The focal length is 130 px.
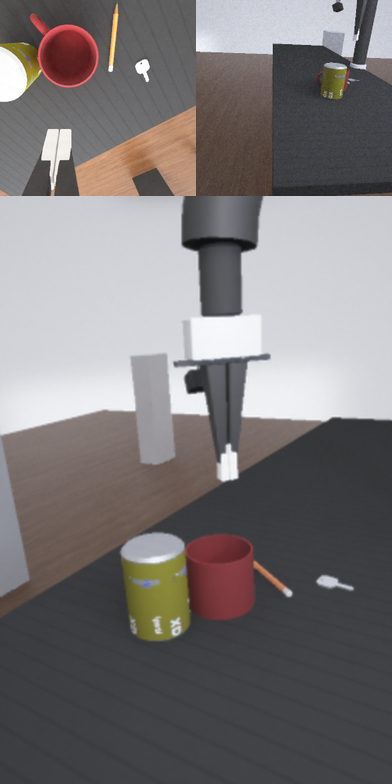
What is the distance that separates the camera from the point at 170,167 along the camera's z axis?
1589 millimetres

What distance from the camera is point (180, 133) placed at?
1390 mm

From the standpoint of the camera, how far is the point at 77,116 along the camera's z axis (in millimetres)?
314

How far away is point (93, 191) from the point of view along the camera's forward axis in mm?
1598

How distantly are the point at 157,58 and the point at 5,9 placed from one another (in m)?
0.297

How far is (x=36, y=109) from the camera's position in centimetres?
28.6

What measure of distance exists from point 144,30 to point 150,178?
5.341ft

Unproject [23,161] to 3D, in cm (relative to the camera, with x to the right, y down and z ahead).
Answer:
(-22.0, 18.5, 34.5)

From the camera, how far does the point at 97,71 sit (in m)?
0.278

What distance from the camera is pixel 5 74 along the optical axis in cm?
14.3

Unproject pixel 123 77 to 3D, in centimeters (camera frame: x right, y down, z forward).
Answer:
(4.9, -4.4, 29.4)

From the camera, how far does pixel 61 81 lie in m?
0.211

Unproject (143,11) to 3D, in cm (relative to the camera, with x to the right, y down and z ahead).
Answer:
(7.6, -15.3, 24.9)

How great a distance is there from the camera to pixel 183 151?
150.7 centimetres
